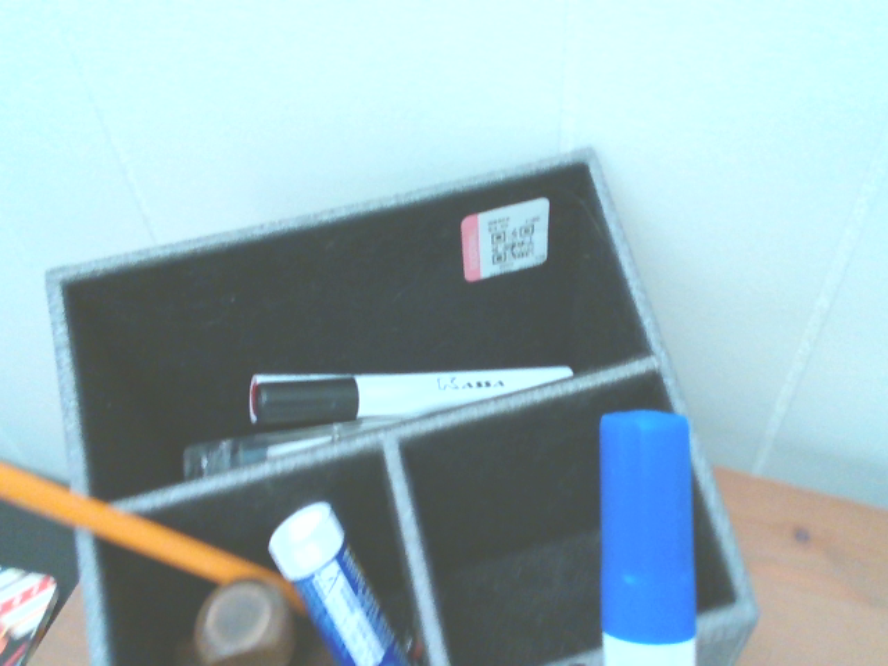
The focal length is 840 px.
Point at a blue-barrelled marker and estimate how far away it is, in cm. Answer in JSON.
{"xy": [336, 584], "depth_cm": 27.9}
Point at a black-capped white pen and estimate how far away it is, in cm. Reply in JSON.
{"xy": [404, 396], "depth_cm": 32.3}
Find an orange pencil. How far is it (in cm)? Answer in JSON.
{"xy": [126, 533], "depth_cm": 24.6}
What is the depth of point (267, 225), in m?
0.285
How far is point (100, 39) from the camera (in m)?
0.334
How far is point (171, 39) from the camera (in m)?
0.325
